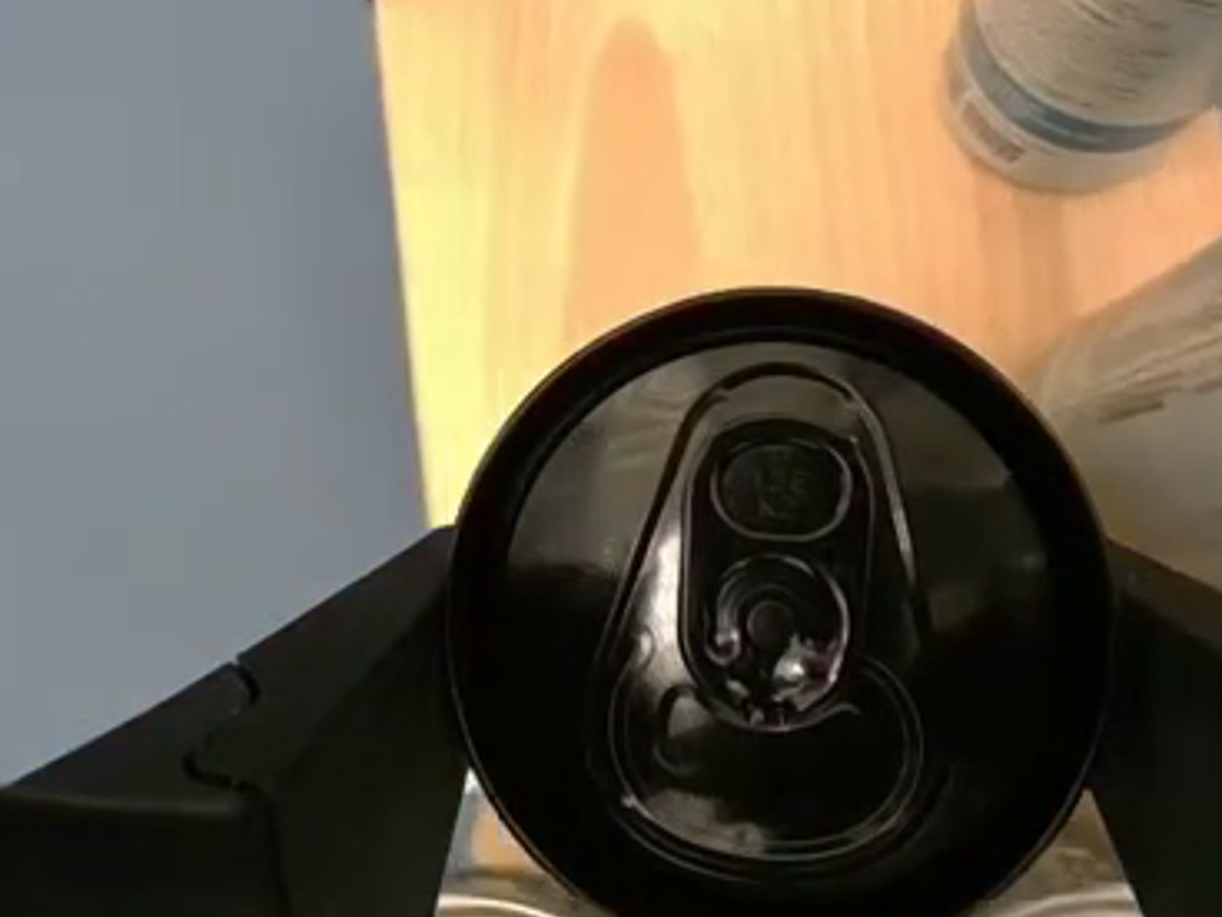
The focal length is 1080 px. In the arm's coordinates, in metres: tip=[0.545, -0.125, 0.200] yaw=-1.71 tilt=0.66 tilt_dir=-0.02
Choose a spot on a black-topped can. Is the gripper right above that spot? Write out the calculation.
Black-topped can: pixel (765, 619)
Going straight down, the gripper lands at: (766, 577)
Offset right in the picture: about 0.000 m
Offset up in the picture: about -0.005 m
Picture right, in the arm's axes = (cos(yaw), sin(yaw)) = (cos(-1.71), sin(-1.71)) = (-0.139, -0.990)
Picture up, in the arm's axes = (-sin(yaw), cos(yaw)) = (0.990, -0.139)
Move = offset right * picture right + offset up * picture up = 0.000 * (-0.139, -0.990) + (-0.005) * (0.990, -0.139) = (-0.005, 0.001) m
Goal = tip + move = (0.545, -0.125) + (-0.005, 0.001) = (0.540, -0.124) m
Distance to move = sqrt((-0.005)^2 + 0.001^2) = 0.005 m
Lined up (within 0.02 m)? 0.005 < 0.02, so yes
